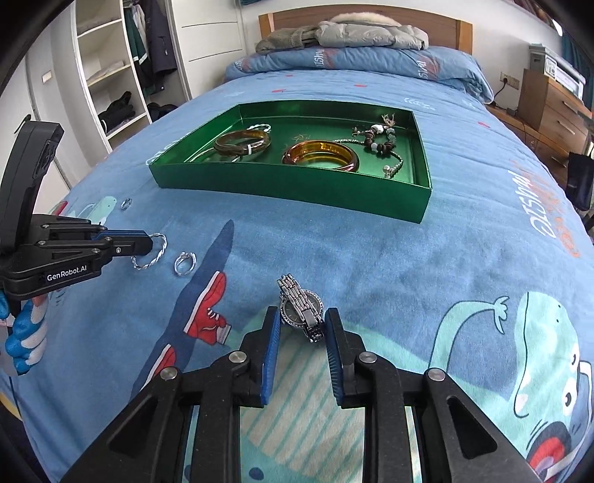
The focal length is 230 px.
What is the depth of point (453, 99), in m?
0.544
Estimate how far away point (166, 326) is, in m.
0.134
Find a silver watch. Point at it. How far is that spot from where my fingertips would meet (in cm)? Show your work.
Where the fingertips would meet: pixel (304, 316), depth ≈ 12.9 cm
Silver watch: pixel (300, 301), depth ≈ 11.7 cm
Forward = object depth − fingertip depth = 11.7 − 12.9 = -1.2 cm
Right of the fingertips ≈ -0.2 cm
Down from the fingertips ≈ -1.2 cm
Distance = √(forward² + right² + down²) = √((-1.2)² + (-0.2)² + (-1.2)²) = 1.7 cm
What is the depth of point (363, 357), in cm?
7.4
